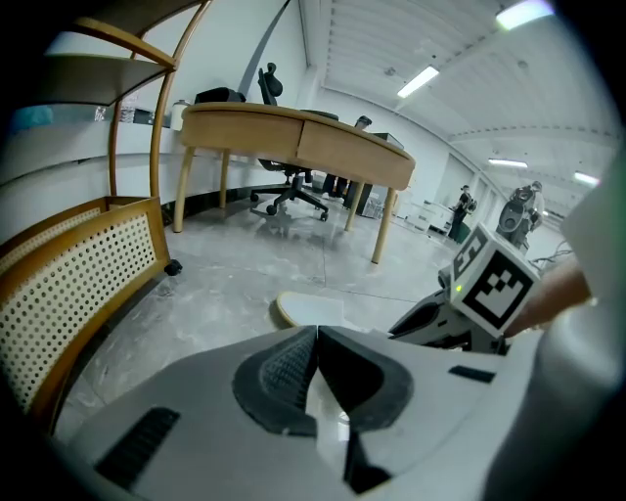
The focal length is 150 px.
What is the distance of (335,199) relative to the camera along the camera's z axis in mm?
2686

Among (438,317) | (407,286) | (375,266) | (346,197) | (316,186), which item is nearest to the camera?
(438,317)

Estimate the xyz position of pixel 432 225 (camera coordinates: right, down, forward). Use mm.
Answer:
(3464, -731, 3676)

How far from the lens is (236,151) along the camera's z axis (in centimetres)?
43.5

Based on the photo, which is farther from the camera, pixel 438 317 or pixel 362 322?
pixel 362 322

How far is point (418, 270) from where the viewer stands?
698mm

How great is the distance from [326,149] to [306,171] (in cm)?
75.6

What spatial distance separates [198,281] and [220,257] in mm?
116

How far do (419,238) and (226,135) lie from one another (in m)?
2.067

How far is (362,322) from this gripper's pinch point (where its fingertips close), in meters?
0.263

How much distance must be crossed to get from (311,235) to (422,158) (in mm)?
4595

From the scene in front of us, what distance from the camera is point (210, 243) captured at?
45.5 centimetres

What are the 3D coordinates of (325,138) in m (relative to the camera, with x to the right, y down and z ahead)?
(0.028, -0.330, 0.374)

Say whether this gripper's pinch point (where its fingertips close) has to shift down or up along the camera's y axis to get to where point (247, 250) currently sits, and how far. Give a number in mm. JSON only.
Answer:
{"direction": "up", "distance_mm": 51}

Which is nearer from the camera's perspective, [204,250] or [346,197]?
[204,250]

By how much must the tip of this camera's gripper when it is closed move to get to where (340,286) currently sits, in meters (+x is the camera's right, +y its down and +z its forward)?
(0.067, 0.055, 0.322)

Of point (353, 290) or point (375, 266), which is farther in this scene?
point (375, 266)

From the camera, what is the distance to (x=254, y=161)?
1.152 m

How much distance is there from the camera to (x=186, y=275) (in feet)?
0.985

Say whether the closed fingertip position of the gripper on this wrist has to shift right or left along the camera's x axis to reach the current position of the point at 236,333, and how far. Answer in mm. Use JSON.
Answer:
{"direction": "left", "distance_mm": 152}

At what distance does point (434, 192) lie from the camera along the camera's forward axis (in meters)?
3.552

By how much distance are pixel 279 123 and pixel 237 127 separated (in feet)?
0.424

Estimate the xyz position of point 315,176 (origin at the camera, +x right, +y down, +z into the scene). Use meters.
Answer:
(-0.010, -1.694, 3.184)

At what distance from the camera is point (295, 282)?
397 mm

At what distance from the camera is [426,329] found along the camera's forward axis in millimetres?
134

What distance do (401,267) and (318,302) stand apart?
0.587 m

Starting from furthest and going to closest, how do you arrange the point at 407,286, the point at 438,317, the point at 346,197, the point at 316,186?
the point at 316,186 > the point at 346,197 > the point at 407,286 > the point at 438,317
